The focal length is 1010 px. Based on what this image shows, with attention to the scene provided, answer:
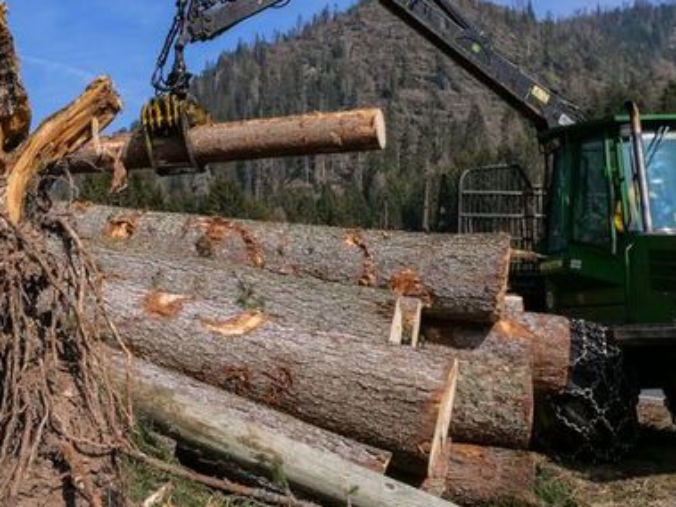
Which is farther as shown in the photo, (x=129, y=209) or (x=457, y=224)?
(x=457, y=224)

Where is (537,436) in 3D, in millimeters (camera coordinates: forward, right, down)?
(7890, 1537, 1408)

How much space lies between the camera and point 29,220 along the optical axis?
15.2ft

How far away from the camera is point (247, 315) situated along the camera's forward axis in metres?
5.89

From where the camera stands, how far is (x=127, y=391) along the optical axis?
4274 millimetres

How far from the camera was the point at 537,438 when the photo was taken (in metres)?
7.90

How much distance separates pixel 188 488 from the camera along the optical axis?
4505mm

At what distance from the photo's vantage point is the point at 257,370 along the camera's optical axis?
220 inches

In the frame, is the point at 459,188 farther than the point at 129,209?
Yes

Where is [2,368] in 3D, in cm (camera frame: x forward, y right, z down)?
(416, -139, 48)

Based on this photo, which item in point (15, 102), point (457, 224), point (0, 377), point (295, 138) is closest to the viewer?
point (0, 377)

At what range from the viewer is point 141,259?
21.0ft

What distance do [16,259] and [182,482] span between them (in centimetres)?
122

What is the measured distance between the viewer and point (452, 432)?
6.29 m

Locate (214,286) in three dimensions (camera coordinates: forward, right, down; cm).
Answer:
(623, -76, 20)

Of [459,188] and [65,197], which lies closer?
[65,197]

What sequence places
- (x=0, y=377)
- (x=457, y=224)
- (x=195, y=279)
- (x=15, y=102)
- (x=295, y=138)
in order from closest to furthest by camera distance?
1. (x=0, y=377)
2. (x=15, y=102)
3. (x=195, y=279)
4. (x=295, y=138)
5. (x=457, y=224)

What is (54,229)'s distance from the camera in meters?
4.69

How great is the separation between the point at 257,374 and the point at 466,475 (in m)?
1.50

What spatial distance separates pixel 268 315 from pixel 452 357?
1149 mm

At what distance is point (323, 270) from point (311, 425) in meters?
2.07

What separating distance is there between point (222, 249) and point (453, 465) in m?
2.39

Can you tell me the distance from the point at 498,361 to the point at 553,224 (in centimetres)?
326
